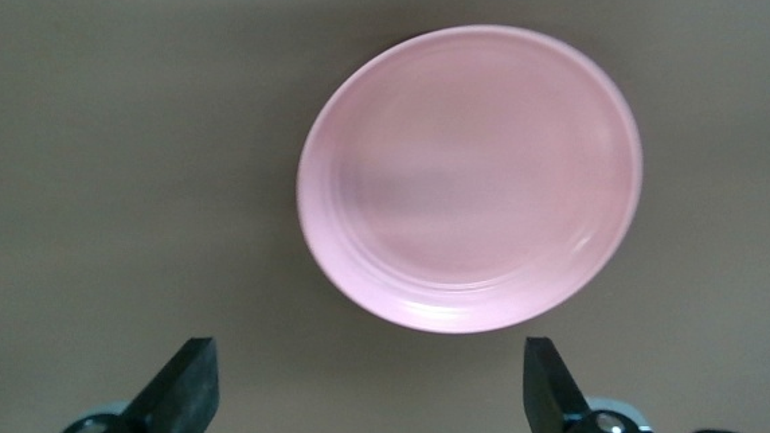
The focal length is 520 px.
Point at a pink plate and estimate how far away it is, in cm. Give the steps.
Pixel: (471, 176)
Edges: (297, 179), (641, 179)
Size in the image = 641 - 297 = 344 px
Real size ≈ 19.8 cm
Depth = focal length × real size / size in the image = 520 × 19.8 / 344 = 29.9 cm
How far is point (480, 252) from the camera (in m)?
0.343
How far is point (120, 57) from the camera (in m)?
0.283
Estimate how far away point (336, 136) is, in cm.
30.0
